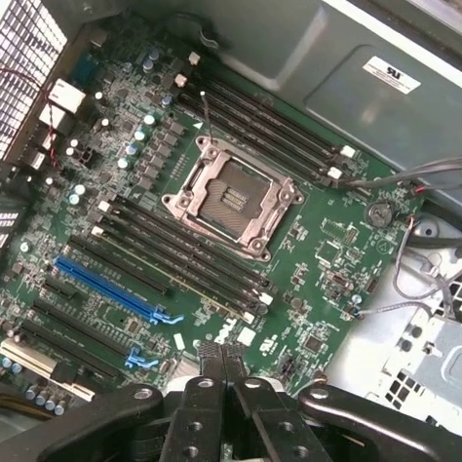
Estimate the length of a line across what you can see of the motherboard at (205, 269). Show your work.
Actual span ≈ 29.7 cm
Opposite edges: (30, 177), (341, 341)
Apparent span = √((341 − 30)² + (341 − 177)²) = 352 px
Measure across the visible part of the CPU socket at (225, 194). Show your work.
Actual span ≈ 8.3 cm
Opposite edges: (190, 174), (277, 224)
Apparent span = √((277 − 190)² + (224 − 174)²) = 100 px
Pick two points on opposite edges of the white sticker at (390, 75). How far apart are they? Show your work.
Actual span ≈ 3.1 cm
Opposite edges: (367, 61), (414, 89)
Apparent span = √((414 − 367)² + (89 − 61)²) = 55 px
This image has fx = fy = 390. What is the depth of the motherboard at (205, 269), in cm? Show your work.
Distance from the camera = focal length × actual span ÷ apparent span = 390 × 29.7 ÷ 352 = 32.9 cm
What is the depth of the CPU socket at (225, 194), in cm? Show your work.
Distance from the camera = focal length × actual span ÷ apparent span = 390 × 8.3 ÷ 100 = 32.4 cm
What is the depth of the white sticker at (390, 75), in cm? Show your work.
Distance from the camera = focal length × actual span ÷ apparent span = 390 × 3.1 ÷ 55 = 22.0 cm
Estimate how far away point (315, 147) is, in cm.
32.0
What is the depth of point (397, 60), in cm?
20.1
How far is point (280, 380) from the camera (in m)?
0.329
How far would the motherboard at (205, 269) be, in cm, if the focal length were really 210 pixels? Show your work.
Distance from the camera = focal length × actual span ÷ apparent span = 210 × 29.7 ÷ 352 = 17.7 cm
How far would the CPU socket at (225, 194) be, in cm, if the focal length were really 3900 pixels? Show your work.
Distance from the camera = focal length × actual span ÷ apparent span = 3900 × 8.3 ÷ 100 = 323.7 cm
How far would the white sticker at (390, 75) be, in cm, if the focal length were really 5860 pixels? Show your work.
Distance from the camera = focal length × actual span ÷ apparent span = 5860 × 3.1 ÷ 55 = 330.3 cm
